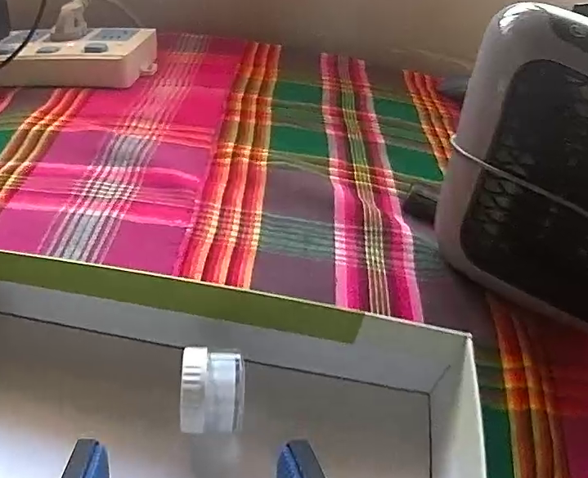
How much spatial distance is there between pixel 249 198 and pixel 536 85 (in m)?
0.151

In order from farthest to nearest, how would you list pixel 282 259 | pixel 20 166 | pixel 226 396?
1. pixel 20 166
2. pixel 282 259
3. pixel 226 396

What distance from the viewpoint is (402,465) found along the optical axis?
6.15 inches

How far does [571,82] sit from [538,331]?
115mm

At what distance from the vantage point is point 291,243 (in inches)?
9.27

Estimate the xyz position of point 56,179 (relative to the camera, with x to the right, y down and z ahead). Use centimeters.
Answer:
(-12.6, -3.6, 24.9)

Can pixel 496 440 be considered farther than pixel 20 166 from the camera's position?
No

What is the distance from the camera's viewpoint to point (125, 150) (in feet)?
0.914

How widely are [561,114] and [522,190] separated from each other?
37 millimetres

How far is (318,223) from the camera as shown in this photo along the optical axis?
0.824 ft

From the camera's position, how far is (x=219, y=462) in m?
0.147

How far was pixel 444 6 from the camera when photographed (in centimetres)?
44.2

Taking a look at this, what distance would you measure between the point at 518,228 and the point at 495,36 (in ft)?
0.261

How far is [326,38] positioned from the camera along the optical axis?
1.551 feet

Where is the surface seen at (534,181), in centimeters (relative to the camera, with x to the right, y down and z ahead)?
(9.9, -2.7, 19.0)

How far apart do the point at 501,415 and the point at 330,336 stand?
0.082 m

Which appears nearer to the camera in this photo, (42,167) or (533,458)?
(533,458)

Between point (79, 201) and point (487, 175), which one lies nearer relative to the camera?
point (487, 175)

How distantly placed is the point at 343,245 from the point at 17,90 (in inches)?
10.90

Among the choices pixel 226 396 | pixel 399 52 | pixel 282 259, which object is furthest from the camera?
pixel 399 52

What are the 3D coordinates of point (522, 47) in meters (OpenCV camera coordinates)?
(0.091, -0.076, 0.171)

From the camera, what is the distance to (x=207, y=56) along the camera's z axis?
41.4cm

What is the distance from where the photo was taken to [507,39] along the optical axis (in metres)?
0.177
